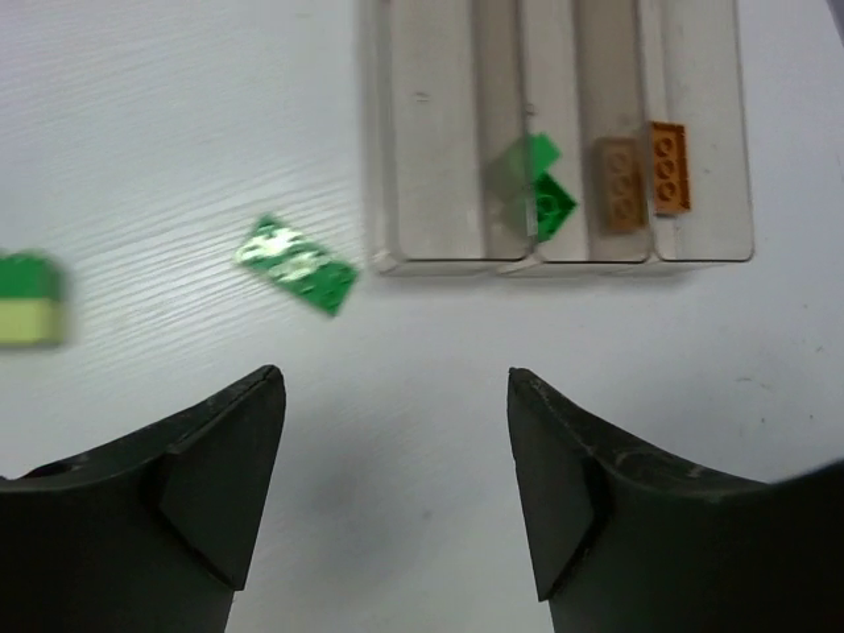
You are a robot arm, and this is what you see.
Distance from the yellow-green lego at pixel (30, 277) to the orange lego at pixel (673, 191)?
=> 37.9 centimetres
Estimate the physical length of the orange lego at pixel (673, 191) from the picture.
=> 6.3 centimetres
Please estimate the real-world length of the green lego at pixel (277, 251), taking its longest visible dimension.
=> 6.3 centimetres
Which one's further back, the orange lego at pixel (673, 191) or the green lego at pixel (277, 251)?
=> The orange lego
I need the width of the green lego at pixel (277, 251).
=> 2.9 centimetres
